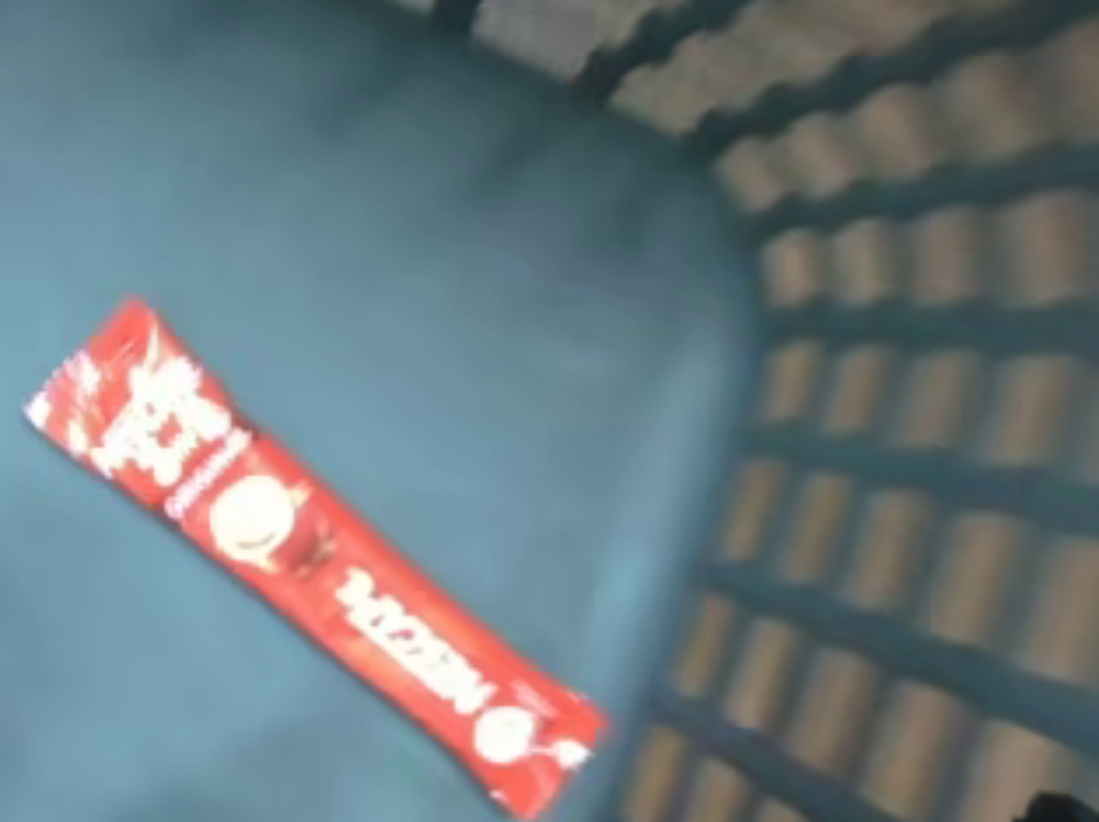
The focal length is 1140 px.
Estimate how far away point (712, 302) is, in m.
0.29
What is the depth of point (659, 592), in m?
0.29
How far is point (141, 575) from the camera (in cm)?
25.6
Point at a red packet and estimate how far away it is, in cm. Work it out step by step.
Location: (138, 411)
Edge pixels: (77, 354), (560, 785)
Size in the image = √((560 - 77)² + (785 - 354)²) = 647 px
Real size ≈ 15.6 cm
Distance from the camera = focal length × real size / size in the image = 1140 × 15.6 / 647 = 27.5 cm
